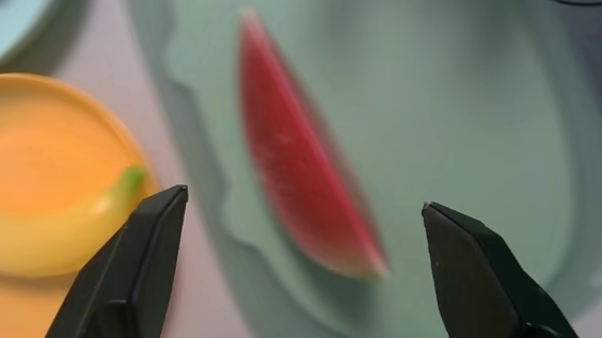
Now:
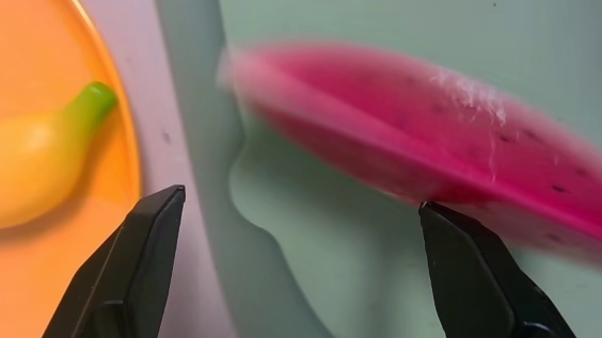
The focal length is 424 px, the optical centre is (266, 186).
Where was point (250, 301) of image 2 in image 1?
[247, 305]
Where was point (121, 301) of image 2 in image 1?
on the gripper
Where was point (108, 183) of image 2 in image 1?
hidden
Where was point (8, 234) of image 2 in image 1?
hidden
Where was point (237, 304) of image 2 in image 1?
[239, 308]
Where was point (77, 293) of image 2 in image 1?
on the gripper
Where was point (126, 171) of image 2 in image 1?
hidden
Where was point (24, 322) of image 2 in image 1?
out of view
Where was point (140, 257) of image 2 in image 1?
on the gripper
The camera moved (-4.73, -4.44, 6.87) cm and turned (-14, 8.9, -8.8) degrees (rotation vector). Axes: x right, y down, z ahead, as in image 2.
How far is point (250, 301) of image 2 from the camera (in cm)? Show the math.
In image 1: (247, 305)
Lens distortion: small
Without the rotation = (247, 305) rotated by (14, -8.9, 8.8) degrees = (172, 191)
Parallax in y = 191 − 301 = -110 px
Pixels from centre = 191 − 186 = 5 px
Depth = (focal length × move down − pixels from centre × move ahead) / parallax = (424 × (-4.44) − 5 × 6.87) / (-110) = (-1882.56 − 34.35) / (-110) = -1916.91 / (-110) = 17.4 cm
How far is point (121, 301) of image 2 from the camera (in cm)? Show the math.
In image 1: it moves with the camera, so can't triangulate
Depth by eye ≈ 8.0 cm
